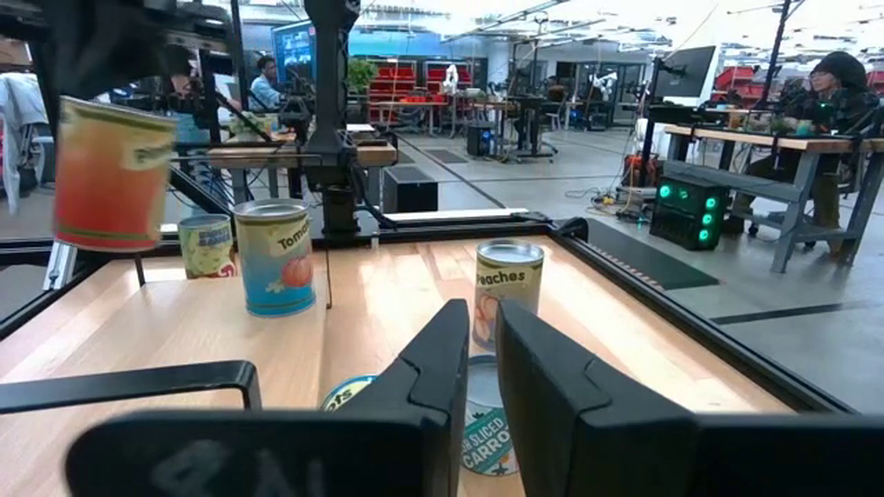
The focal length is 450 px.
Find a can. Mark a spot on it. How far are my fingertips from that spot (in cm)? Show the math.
Where the fingertips would meet: at (486, 324), depth ≈ 10.9 cm
Can: at (271, 218), depth ≈ 39.8 cm
Ahead = object depth − fingertip depth = 39.8 − 10.9 = 28.9 cm
Right of the fingertips ≈ -16.4 cm
Down from the fingertips ≈ -4.5 cm
Total distance = √(ahead² + right² + down²) = √(28.9² + (-16.4)² + (-4.5)²) = 33.5 cm
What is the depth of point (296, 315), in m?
0.427
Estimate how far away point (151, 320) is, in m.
0.411
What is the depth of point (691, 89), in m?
2.820
